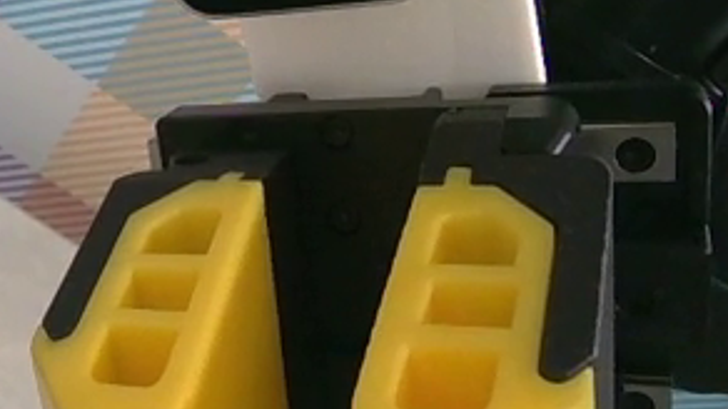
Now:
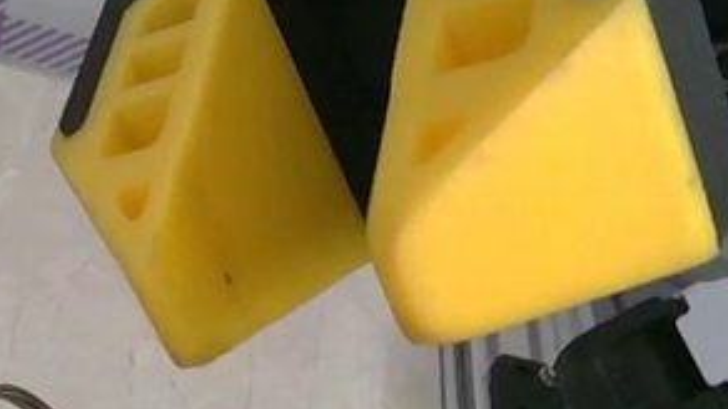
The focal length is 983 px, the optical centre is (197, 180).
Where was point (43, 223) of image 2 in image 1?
out of view
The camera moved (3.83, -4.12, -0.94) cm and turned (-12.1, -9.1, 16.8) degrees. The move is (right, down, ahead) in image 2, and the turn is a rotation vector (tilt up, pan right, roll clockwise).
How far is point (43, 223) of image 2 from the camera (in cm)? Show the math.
Same point in image 1: out of view, so can't triangulate
Depth by eye ≈ 58.9 cm
